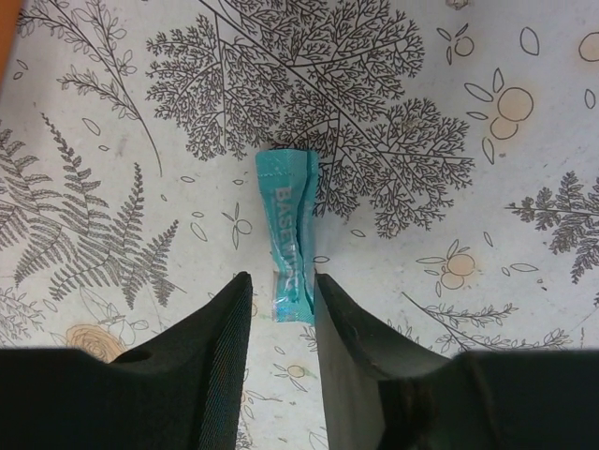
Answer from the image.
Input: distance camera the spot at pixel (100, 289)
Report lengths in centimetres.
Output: Somewhere near 19.7 centimetres.
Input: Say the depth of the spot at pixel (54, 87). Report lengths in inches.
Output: The camera is 6.1 inches from the spot at pixel (54, 87).
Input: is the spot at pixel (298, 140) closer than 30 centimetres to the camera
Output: Yes
